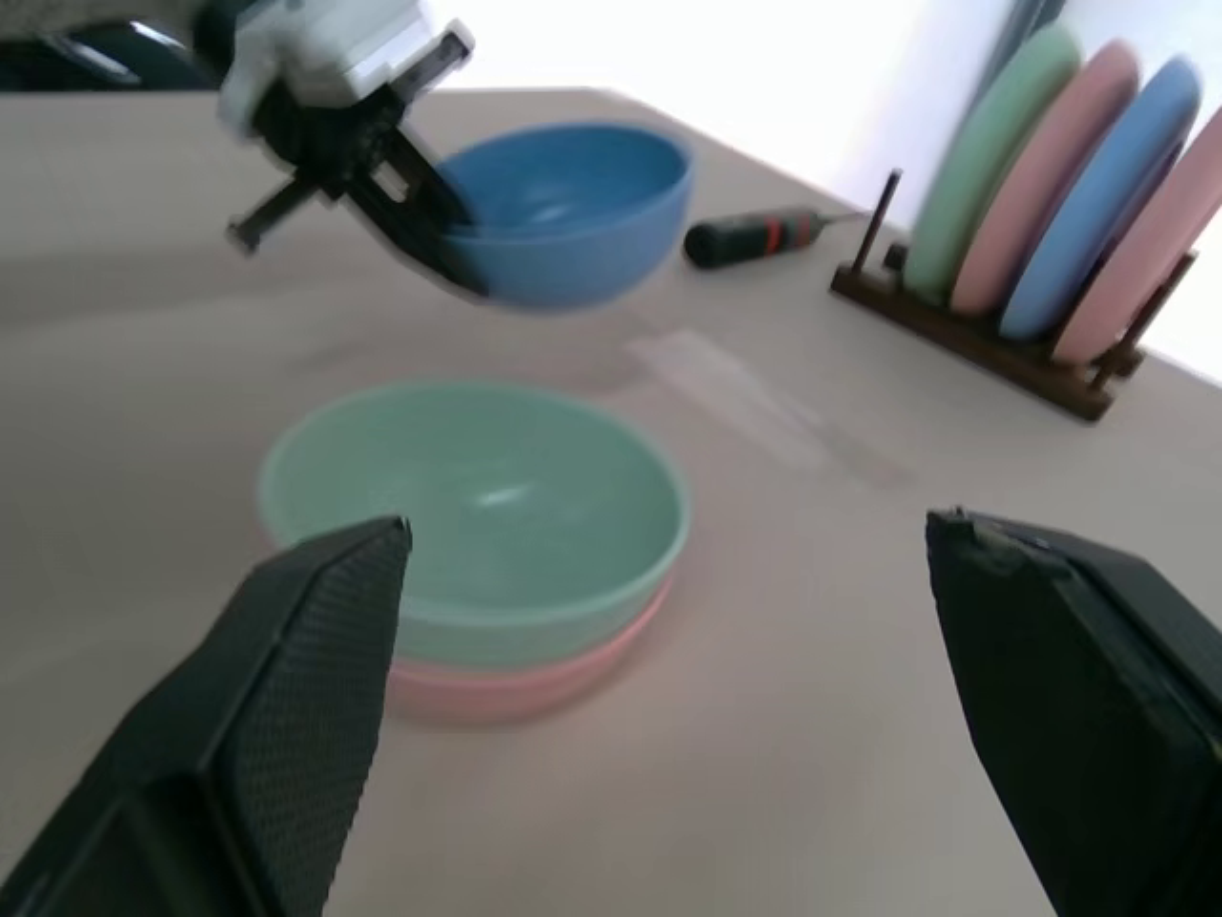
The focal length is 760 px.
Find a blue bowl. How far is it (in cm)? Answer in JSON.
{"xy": [548, 191], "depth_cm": 40.2}
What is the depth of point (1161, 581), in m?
0.070
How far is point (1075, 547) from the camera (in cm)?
7.6
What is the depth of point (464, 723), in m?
0.242
